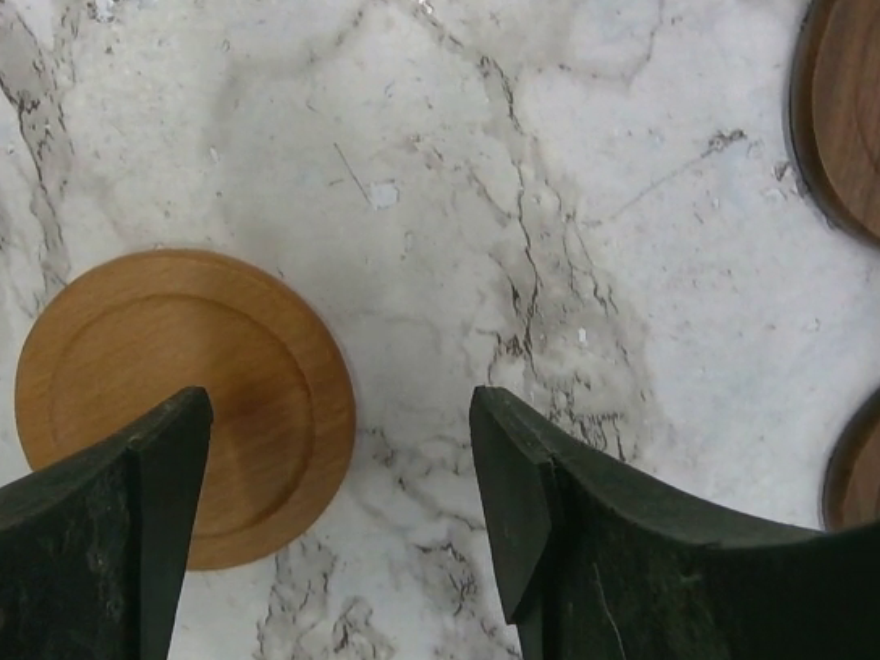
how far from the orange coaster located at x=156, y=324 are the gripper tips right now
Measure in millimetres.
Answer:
52 mm
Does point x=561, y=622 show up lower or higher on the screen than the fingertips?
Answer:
lower
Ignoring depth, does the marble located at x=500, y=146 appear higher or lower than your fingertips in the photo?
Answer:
higher
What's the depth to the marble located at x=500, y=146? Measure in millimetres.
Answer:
155 mm
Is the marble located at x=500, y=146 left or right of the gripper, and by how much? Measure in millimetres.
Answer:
40 mm right
